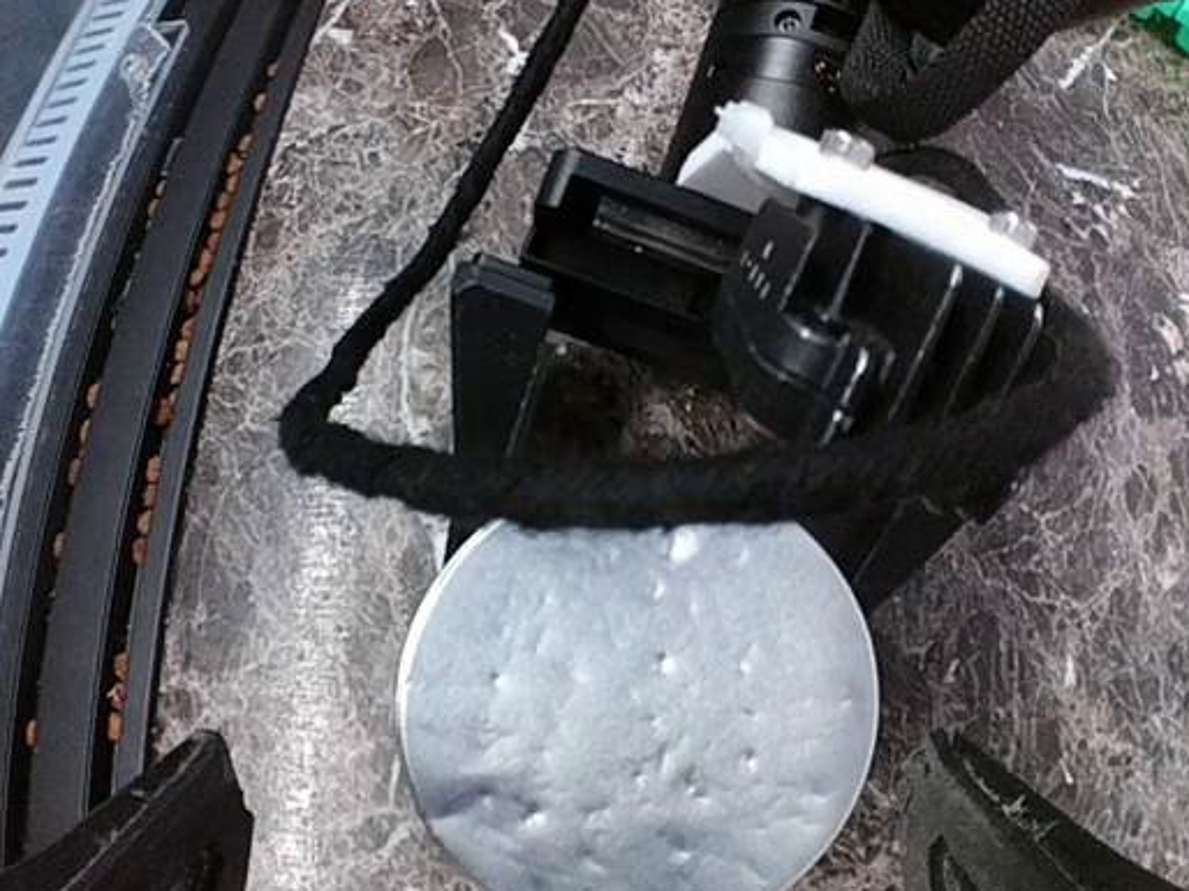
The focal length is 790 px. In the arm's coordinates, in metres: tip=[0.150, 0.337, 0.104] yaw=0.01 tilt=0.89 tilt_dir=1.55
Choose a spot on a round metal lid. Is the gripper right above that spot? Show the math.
Round metal lid: pixel (641, 713)
Where the gripper would land: (568, 779)
Offset right in the picture ≈ 0.011 m
Offset up in the picture ≈ 0.010 m
Picture right, in the arm's axes = (cos(yaw), sin(yaw)) = (cos(0.01), sin(0.01)) = (1.000, 0.010)
Picture up, in the arm's axes = (-sin(yaw), cos(yaw)) = (-0.010, 1.000)
Move = offset right * picture right + offset up * picture up = 0.011 * (1.000, 0.010) + 0.010 * (-0.010, 1.000) = (0.011, 0.010) m
New position = tip + move = (0.150, 0.337) + (0.011, 0.010) = (0.161, 0.347) m
Length of the move = sqrt(0.011^2 + 0.010^2) = 0.015 m
Lined up (within 0.02 m)? 0.015 < 0.02, so yes
